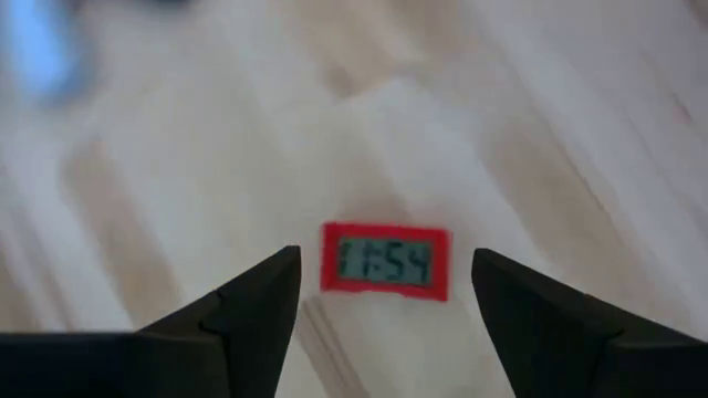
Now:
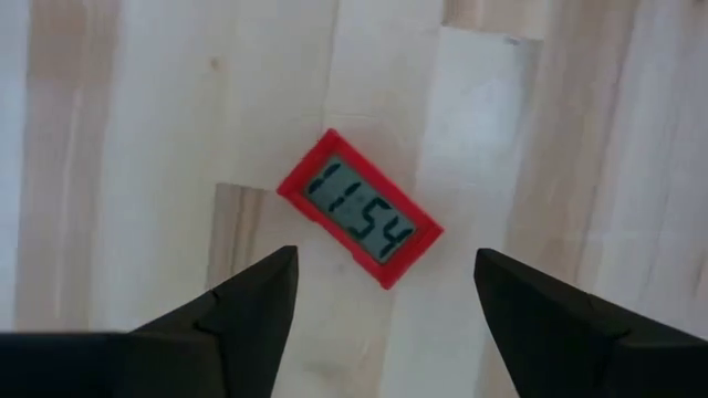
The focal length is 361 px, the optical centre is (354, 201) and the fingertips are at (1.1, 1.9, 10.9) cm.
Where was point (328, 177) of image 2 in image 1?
[346, 255]
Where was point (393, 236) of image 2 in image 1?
[420, 260]
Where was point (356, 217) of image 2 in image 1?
[385, 266]
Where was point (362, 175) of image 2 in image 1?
[367, 236]
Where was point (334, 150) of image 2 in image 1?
[338, 235]
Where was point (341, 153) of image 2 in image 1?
[343, 233]
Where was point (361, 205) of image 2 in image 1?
[382, 256]
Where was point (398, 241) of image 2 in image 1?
[428, 262]
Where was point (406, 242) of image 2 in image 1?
[434, 259]
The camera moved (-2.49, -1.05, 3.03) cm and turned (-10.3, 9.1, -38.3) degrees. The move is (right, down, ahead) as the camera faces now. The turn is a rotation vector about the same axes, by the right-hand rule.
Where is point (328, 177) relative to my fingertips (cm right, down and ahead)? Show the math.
In image 1: (346, 255)
Lens distortion: small
Without the rotation = (346, 255) rotated by (10.3, -9.1, 38.3) degrees = (281, 159)
Parallax in x = 281 - 328 = -47 px
Pixels from centre = 281 - 354 = -73 px
Depth = (focal length * move right - pixels from centre * move ahead) / parallax = (361 * (-2.49) - (-73) * 3.03) / (-47) = (-898.89 - (-221.19)) / (-47) = -677.7 / (-47) = 14.4 cm
Right of the camera = (x - centre x) * depth / focal length = (328 - 354) * 14.4 / 361 = -1.0 cm
Down from the camera = (y - centre y) * depth / focal length = (177 - 201) * 14.4 / 361 = -1.0 cm
From the fingertips = (right, down, depth) - fingertips = (-1.0, -1.0, 14.4) - (1.1, 1.9, 10.9) = (-2.1, -2.9, 3.5) cm
Is that point where the fingertips would close? no
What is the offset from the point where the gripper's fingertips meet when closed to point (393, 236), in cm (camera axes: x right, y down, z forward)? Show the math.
In image 1: (420, 260)
Lens distortion: small
Without the rotation = (420, 260) rotated by (10.3, -9.1, 38.3) degrees = (337, 208)
Parallax in x = 337 - 393 = -56 px
Pixels from centre = 337 - 354 = -17 px
Depth = (focal length * move right - pixels from centre * move ahead) / parallax = (361 * (-2.49) - (-17) * 3.03) / (-56) = (-898.89 - (-51.51)) / (-56) = -847.38 / (-56) = 15.1 cm
Right of the camera = (x - centre x) * depth / focal length = (393 - 354) * 15.1 / 361 = 1.6 cm
Down from the camera = (y - centre y) * depth / focal length = (236 - 201) * 15.1 / 361 = 1.5 cm
From the fingertips = (right, down, depth) - fingertips = (1.6, 1.5, 15.1) - (1.1, 1.9, 10.9) = (0.5, -0.4, 4.2) cm
Is that point where the fingertips would close? no
